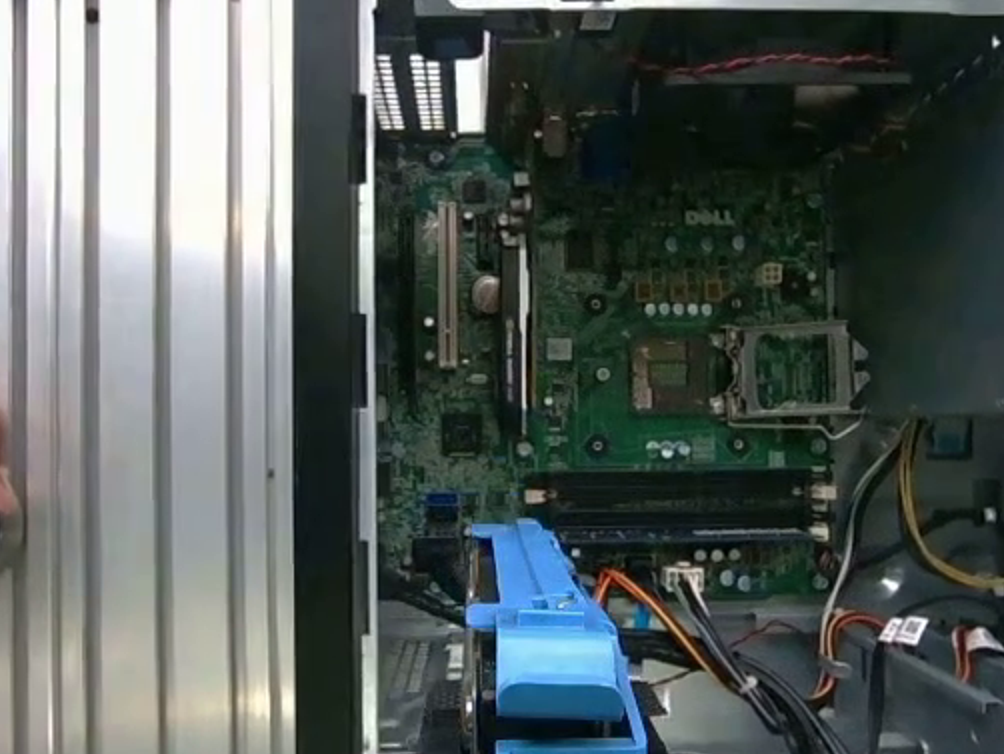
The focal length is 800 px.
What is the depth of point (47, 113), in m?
0.439
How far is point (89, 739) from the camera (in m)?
0.430
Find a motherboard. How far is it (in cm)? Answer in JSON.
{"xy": [615, 363], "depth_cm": 42.0}
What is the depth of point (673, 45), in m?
0.283
